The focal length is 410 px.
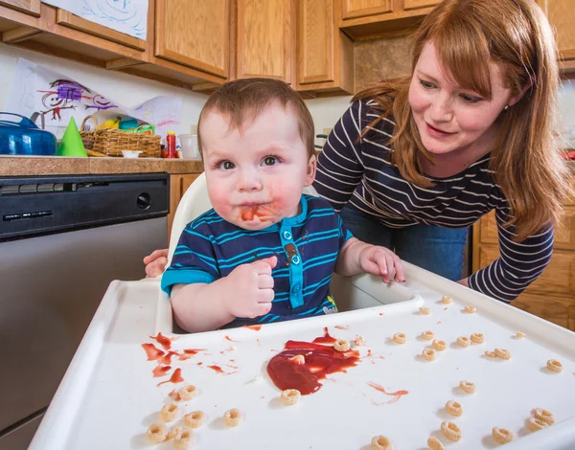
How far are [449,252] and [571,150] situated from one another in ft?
4.97

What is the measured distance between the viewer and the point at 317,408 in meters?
0.34

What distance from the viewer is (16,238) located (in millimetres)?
1149

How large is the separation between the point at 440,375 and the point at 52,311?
4.09ft

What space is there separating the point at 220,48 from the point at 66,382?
2.62 metres

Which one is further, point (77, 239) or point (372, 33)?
point (372, 33)

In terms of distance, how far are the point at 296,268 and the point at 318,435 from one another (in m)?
0.40

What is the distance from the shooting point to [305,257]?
0.74 metres

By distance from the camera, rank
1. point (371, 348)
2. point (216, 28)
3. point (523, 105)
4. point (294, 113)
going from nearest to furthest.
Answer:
point (371, 348), point (294, 113), point (523, 105), point (216, 28)

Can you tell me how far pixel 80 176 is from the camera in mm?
1355

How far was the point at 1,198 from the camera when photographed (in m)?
1.11

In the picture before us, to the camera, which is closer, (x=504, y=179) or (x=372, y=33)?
(x=504, y=179)

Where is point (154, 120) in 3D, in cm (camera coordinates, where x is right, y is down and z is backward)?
(-83, -66, -256)

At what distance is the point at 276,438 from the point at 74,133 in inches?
65.5

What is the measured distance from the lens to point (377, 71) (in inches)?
118

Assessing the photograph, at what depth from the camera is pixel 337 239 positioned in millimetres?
802

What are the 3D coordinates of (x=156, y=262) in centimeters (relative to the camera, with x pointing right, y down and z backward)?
(-27, 8, -83)

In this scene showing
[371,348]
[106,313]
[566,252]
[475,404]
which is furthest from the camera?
[566,252]

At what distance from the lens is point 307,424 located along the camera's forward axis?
0.32 meters

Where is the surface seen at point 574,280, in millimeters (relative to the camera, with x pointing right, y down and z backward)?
(1438, 276, -2041)

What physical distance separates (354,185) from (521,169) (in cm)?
38

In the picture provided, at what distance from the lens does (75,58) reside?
6.72 ft

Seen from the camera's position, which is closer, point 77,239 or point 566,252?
point 77,239
